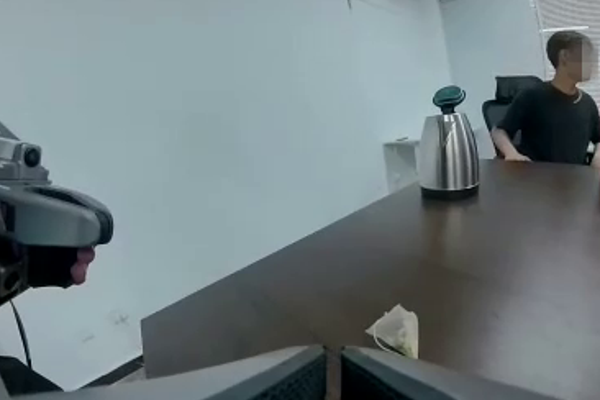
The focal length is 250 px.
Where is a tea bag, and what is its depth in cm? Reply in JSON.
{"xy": [394, 330], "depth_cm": 23.8}
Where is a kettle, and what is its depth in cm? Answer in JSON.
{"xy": [450, 156], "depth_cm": 53.9}
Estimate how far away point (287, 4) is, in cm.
141.6
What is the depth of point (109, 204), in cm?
105.0
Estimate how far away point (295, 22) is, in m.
1.49
